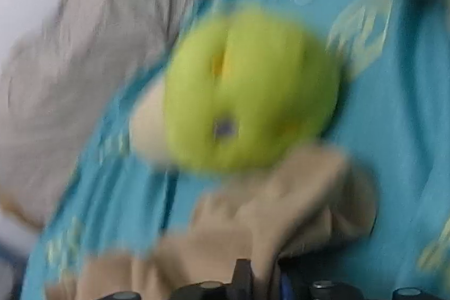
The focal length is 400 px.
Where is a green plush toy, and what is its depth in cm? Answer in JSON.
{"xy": [250, 95], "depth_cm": 22.7}
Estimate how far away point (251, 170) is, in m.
0.246
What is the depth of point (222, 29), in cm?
24.3
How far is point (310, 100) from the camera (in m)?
0.238
